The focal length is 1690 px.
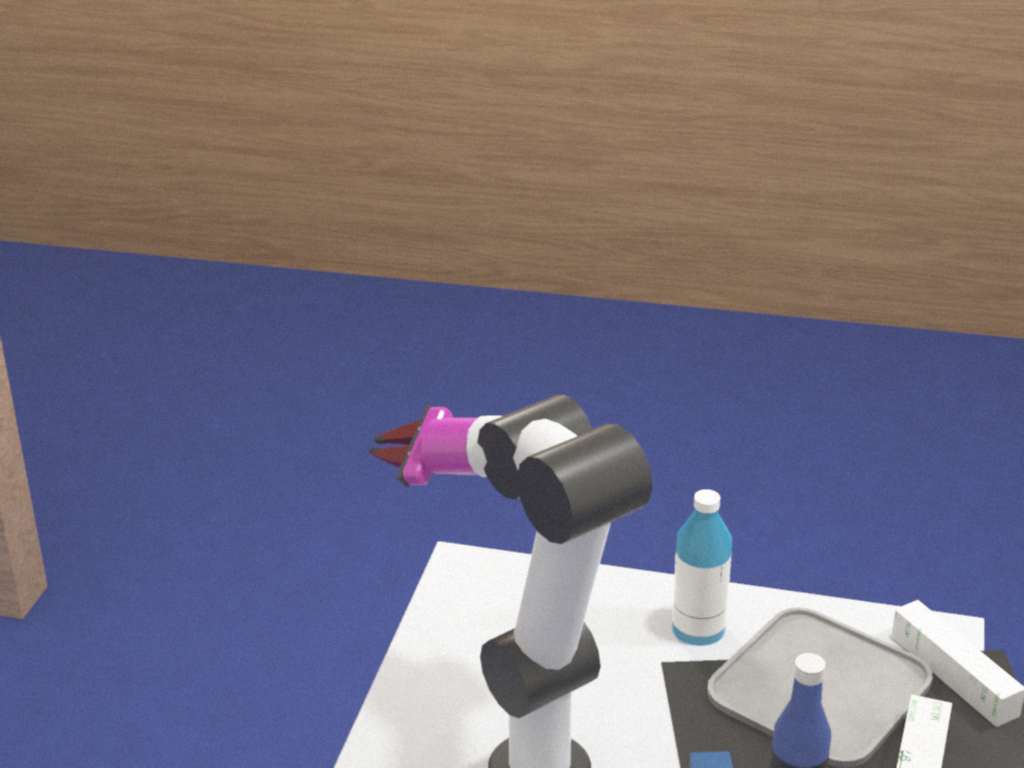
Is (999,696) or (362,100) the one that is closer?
(999,696)

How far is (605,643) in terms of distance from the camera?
211.0 cm

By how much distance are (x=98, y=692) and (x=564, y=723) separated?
160.5cm

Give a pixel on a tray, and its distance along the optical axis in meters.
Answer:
[851, 682], 2.039 meters

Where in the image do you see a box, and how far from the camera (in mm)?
[958,663], 2007 mm

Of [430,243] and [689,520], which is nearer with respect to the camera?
[689,520]

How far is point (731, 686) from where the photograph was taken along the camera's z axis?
203.4cm

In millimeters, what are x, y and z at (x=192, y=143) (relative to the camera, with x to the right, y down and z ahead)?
(-853, -642, 4508)

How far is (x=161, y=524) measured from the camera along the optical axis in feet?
11.91

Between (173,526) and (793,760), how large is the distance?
2.13 metres

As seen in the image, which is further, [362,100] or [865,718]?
[362,100]

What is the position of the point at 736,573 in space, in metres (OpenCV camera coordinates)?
(0.462, 0.390, 3.475)

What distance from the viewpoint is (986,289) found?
424.5 cm

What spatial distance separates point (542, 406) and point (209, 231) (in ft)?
9.77

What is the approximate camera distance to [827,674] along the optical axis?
6.730ft

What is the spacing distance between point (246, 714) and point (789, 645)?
135.4cm

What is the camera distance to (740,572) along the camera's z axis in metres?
3.48

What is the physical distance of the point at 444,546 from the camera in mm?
2283

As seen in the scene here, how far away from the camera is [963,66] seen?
156.14 inches
